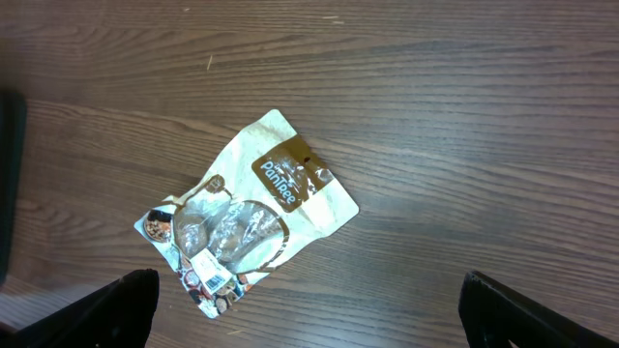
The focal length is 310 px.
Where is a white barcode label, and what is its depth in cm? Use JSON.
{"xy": [214, 275], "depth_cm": 36.8}
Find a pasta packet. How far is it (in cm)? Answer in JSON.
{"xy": [269, 202], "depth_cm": 34.7}
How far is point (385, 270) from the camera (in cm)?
33.3
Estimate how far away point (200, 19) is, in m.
0.424
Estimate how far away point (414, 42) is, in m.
0.341
